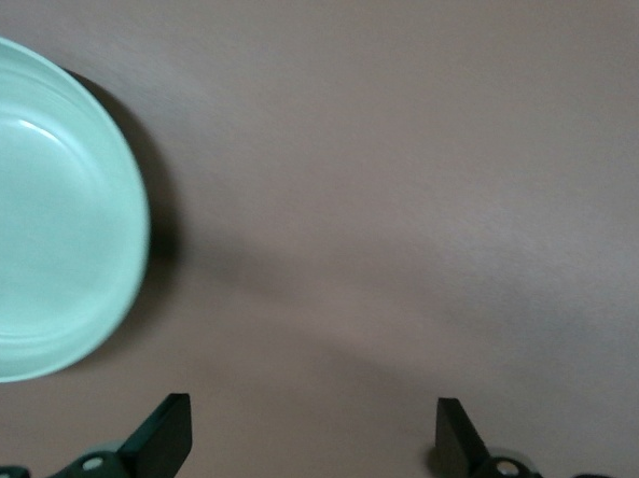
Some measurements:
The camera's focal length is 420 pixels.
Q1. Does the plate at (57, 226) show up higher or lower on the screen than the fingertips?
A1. higher

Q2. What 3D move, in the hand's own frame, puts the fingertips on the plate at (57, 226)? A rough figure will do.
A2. left by 16 centimetres, then up by 8 centimetres, then forward by 10 centimetres

